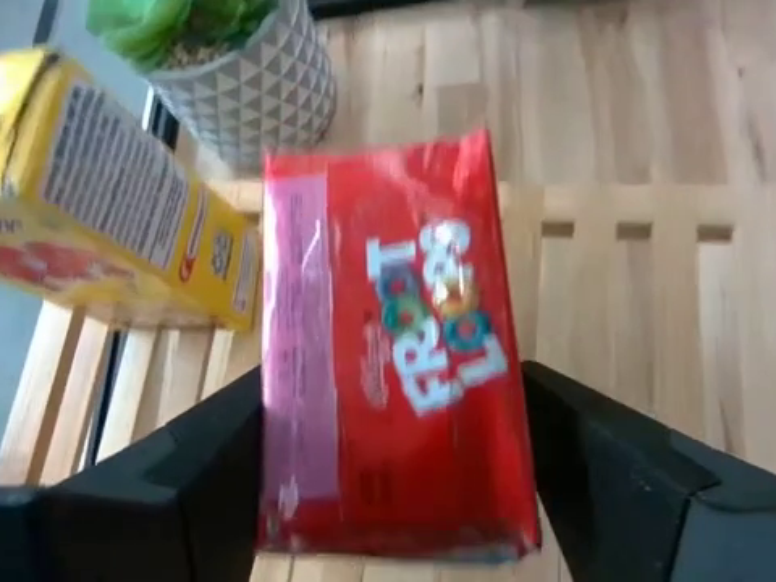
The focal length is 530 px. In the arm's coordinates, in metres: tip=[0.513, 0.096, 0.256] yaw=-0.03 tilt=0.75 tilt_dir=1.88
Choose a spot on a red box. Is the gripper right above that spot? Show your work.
Red box: pixel (400, 482)
Going straight down, the gripper lands at: (407, 386)
Error right in the picture ≈ 0.004 m
Error up in the picture ≈ -0.019 m
Picture right, in the arm's axes = (cos(yaw), sin(yaw)) = (cos(-0.03), sin(-0.03)) = (1.000, -0.030)
Picture up, in the arm's axes = (-sin(yaw), cos(yaw)) = (0.030, 1.000)
Move = error right · picture right + error up · picture up = 0.004 · (1.000, -0.030) + (-0.019) · (0.030, 1.000) = (0.003, -0.019) m
New position = tip + move = (0.513, 0.096) + (0.003, -0.019) = (0.516, 0.077) m
Distance to move = √(0.003² + (-0.019)²) = 0.019 m
Lined up (within 0.02 m)? 0.019 < 0.02, so yes
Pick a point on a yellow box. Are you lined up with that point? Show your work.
Yellow box: pixel (5, 172)
Going straight down, the gripper lands at: (407, 386)
Error right in the picture ≈ -0.082 m
Error up in the picture ≈ 0.046 m
Picture right, in the arm's axes = (cos(yaw), sin(yaw)) = (cos(-0.03), sin(-0.03)) = (1.000, -0.030)
Picture up, in the arm's axes = (-sin(yaw), cos(yaw)) = (0.030, 1.000)
Move = error right · picture right + error up · picture up = -0.082 · (1.000, -0.030) + 0.046 · (0.030, 1.000) = (-0.081, 0.048) m
New position = tip + move = (0.513, 0.096) + (-0.081, 0.048) = (0.432, 0.144) m
Distance to move = √((-0.081)² + 0.048²) = 0.094 m
Lined up (within 0.02 m)? 0.094 ≥ 0.02, so no
